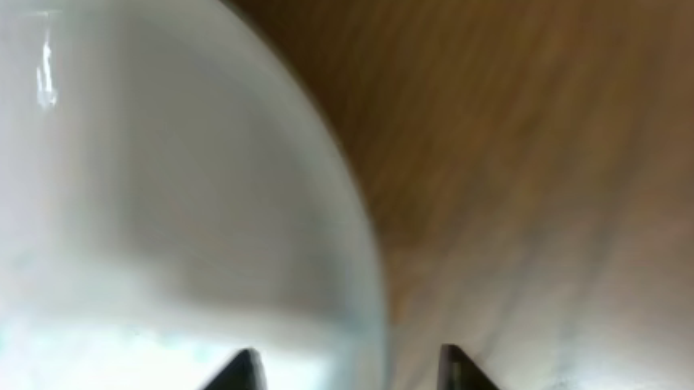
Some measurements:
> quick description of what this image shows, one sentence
A blurry close-up of a glossy whitish round-edged dish on a brown wood-look surface, with two dark gripper tips at the bottom edge.
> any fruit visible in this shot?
No, no fruit visible.
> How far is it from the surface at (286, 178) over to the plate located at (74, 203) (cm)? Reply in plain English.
The distance is about 6 cm.
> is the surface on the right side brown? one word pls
Yes
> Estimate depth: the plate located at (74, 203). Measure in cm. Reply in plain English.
It's 14 cm away.
